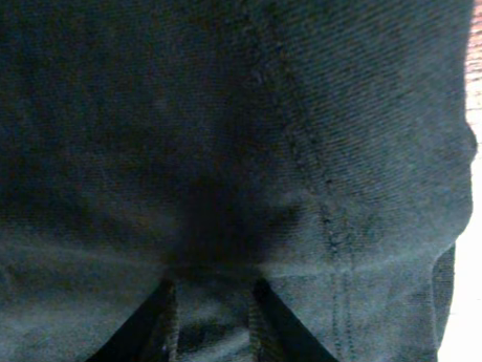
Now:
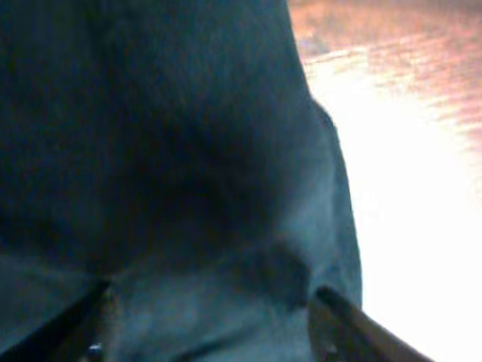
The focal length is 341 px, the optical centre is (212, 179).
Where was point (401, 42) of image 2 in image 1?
out of view
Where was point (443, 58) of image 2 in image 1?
out of view
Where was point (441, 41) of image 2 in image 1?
out of view
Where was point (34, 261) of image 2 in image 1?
[151, 214]
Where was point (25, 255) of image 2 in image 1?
[143, 206]
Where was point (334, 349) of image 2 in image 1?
on the gripper
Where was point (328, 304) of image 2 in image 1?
on the gripper
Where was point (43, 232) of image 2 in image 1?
[164, 184]
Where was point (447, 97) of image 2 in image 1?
out of view
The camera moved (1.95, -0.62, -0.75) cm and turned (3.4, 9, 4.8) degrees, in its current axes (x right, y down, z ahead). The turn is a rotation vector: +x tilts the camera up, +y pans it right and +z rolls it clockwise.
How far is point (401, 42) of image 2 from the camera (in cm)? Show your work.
Same point in image 1: out of view, so can't triangulate
Depth by eye ≈ 8.1 cm
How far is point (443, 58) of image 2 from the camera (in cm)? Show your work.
Same point in image 1: out of view, so can't triangulate
Depth by eye ≈ 8.4 cm
